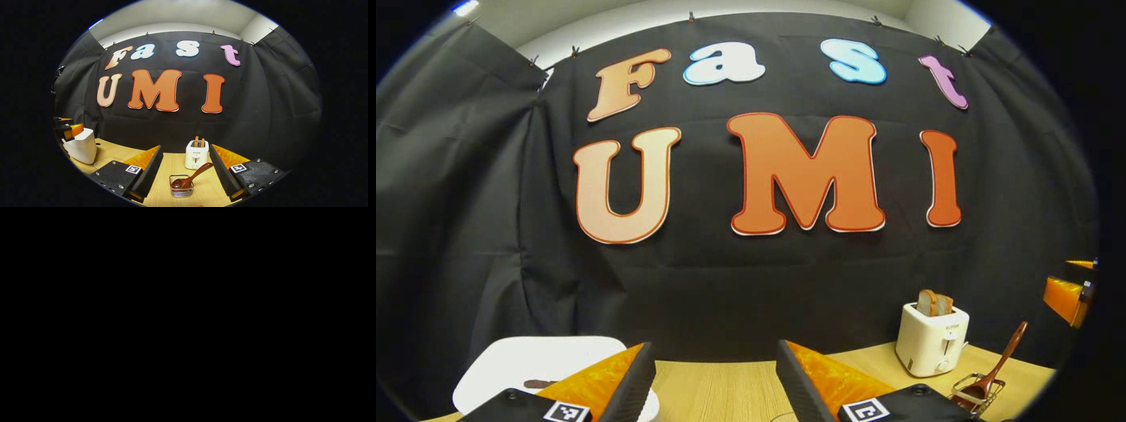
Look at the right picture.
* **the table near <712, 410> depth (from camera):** 14.3 inches
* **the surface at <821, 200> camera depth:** 21.1 inches
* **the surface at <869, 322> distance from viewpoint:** 21.2 inches
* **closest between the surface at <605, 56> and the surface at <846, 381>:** the surface at <846, 381>
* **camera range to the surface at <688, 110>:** 23.9 inches
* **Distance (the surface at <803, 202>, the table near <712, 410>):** 20.8 inches
